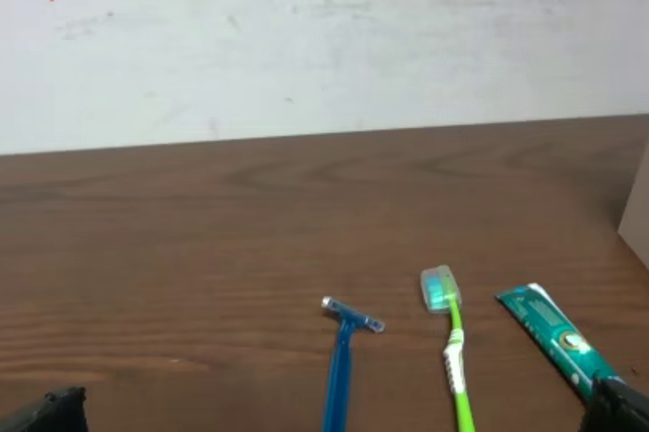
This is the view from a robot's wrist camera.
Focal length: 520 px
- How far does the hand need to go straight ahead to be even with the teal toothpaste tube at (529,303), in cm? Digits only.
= 21.9
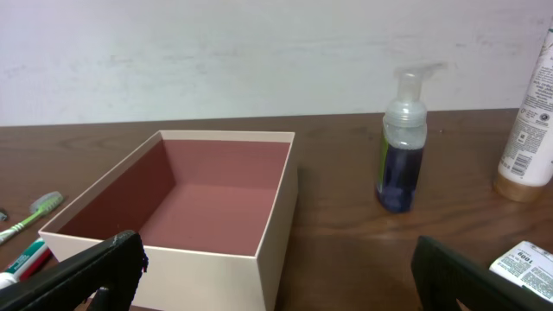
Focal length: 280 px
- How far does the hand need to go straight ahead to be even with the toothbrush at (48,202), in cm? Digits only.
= 25.0
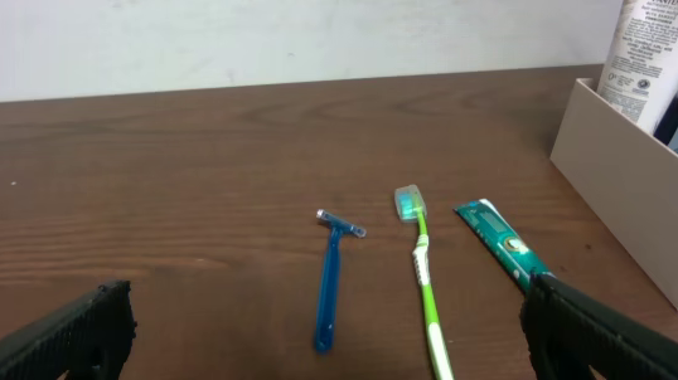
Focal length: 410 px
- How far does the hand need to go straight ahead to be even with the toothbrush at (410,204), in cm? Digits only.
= 23.2
